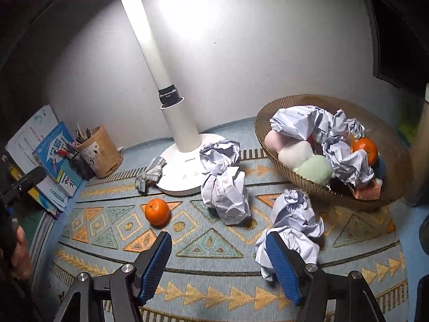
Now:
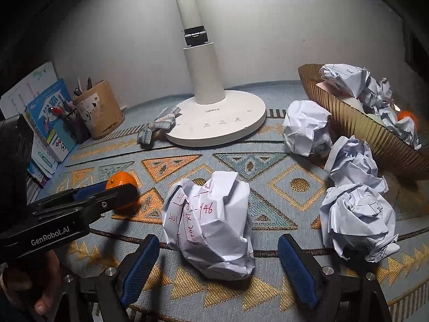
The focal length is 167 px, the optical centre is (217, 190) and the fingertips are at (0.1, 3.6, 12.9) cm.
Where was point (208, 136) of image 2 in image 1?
[185, 188]
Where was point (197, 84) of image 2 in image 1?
[175, 136]
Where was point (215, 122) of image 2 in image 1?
[191, 173]
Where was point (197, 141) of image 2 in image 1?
[177, 192]
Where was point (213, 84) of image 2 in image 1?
[188, 135]
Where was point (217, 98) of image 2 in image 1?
[194, 146]
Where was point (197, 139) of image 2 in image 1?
[177, 191]
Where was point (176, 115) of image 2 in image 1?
[163, 165]
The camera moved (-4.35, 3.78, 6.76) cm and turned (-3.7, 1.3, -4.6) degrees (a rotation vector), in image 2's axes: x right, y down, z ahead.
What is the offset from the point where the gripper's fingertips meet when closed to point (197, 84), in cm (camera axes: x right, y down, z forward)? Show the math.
Same point in image 1: (175, 136)
Lens distortion: too large to triangulate
Depth by eye ≈ 21.8 cm
Right of the camera ≈ -3.1 cm
Down from the camera ≈ -16.1 cm
Offset = (right, down, depth) − fingertips = (-3.1, -16.1, 21.8) − (0.1, 3.6, 12.9) = (-3.2, -19.7, 8.9) cm
Between the fingers? no
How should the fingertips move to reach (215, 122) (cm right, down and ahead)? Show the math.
Same point in image 1: (191, 173)
Lens distortion: too large to triangulate
Depth by eye ≈ 20.0 cm
Right of the camera ≈ -0.2 cm
Down from the camera ≈ -8.6 cm
Offset = (right, down, depth) − fingertips = (-0.2, -8.6, 20.0) − (0.1, 3.6, 12.9) = (-0.3, -12.2, 7.1) cm
Between the fingers? no
